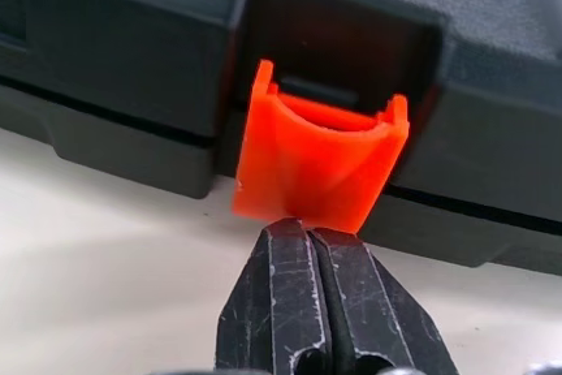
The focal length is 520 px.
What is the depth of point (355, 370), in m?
0.062
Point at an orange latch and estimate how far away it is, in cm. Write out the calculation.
Location: (318, 162)
Edges: (244, 135), (389, 173)
Apparent size = sqrt((389 - 244)^2 + (173 - 135)^2) = 150 px
Actual size ≈ 2.5 cm
Depth = focal length * actual size / apparent size = 520 * 2.5 / 150 = 8.7 cm
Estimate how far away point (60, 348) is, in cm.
10.6
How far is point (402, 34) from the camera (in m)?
0.080
